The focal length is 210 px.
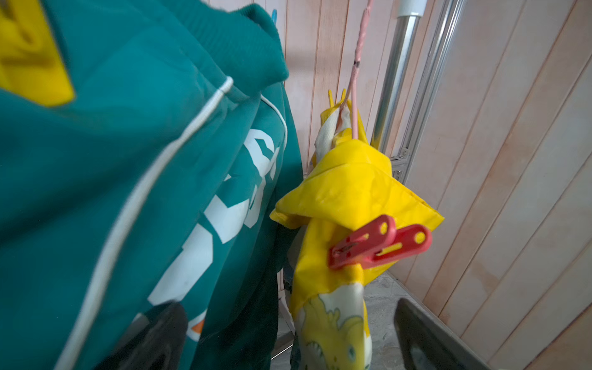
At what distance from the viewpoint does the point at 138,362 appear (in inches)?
2.57

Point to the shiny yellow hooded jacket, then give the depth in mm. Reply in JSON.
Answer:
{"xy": [352, 179], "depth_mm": 122}

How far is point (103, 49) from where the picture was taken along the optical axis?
0.064 metres

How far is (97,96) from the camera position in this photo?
0.061 m

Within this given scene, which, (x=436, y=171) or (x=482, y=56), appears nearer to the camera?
(x=482, y=56)

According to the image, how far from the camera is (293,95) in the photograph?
0.474 metres

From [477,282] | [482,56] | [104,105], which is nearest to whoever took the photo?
[104,105]

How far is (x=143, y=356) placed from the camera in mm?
68

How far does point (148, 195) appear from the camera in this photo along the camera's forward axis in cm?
7.6

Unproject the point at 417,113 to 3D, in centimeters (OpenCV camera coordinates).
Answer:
(35.8, -19.6, 64.0)

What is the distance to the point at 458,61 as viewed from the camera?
559 millimetres

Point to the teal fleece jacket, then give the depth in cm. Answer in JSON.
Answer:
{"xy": [124, 160], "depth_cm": 6.7}

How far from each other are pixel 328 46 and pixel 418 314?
0.507 metres

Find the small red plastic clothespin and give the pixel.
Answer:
(379,247)

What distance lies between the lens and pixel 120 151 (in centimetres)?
6.5

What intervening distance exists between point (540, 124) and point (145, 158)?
0.688m

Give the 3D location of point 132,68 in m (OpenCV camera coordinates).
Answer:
(-0.054, -0.036, 0.069)

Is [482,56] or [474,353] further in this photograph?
[474,353]

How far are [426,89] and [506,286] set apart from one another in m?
0.518

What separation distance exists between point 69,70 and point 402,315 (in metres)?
0.138
